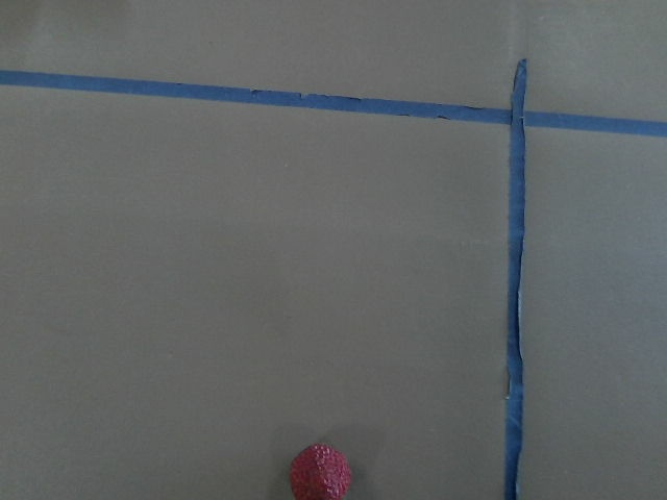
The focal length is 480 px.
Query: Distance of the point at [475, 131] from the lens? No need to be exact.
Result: 30 cm
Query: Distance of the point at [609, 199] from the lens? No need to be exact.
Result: 29 cm
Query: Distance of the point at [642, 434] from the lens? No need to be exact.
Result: 27 cm
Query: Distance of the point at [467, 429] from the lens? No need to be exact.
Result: 27 cm
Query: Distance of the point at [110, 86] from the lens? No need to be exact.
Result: 30 cm
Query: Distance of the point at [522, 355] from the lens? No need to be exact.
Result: 28 cm
